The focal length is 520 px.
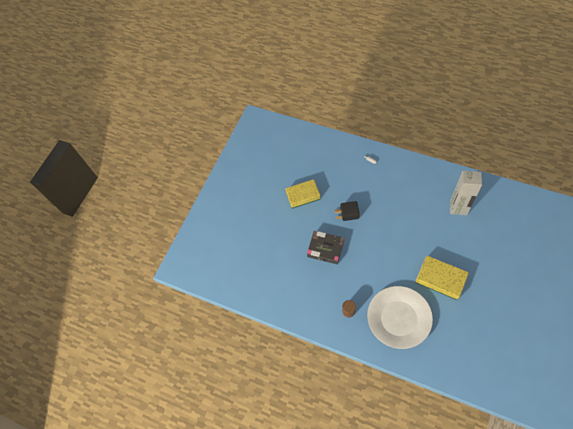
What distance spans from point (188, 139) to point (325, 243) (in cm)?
159.8

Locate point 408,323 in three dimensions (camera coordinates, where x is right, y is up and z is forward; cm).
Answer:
(30.8, -27.5, 131.5)

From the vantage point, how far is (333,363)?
2207 millimetres

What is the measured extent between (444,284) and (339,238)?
0.295 m

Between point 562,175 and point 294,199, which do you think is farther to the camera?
point 562,175

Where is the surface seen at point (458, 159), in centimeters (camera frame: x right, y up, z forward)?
(85.7, 27.3, 259.3)

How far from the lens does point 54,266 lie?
2.530 m

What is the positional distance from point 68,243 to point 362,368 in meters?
1.538

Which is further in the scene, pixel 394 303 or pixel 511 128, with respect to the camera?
pixel 511 128

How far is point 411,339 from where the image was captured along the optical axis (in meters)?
1.289

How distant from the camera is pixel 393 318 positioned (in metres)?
1.324

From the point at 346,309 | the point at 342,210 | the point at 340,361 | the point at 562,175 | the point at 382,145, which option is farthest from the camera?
the point at 562,175

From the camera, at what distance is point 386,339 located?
129.2cm

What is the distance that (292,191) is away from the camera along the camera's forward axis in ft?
4.878

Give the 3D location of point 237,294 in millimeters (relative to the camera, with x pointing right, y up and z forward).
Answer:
(-131, -214, 1394)

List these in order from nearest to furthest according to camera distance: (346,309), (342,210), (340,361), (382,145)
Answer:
(346,309)
(342,210)
(382,145)
(340,361)

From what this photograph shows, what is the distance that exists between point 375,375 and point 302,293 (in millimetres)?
973

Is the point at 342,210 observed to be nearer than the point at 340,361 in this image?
Yes

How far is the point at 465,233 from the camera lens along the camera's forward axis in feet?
4.637

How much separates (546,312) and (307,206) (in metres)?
0.674

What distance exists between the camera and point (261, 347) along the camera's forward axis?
2264 millimetres

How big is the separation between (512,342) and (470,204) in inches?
14.25

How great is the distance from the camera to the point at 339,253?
1392 mm
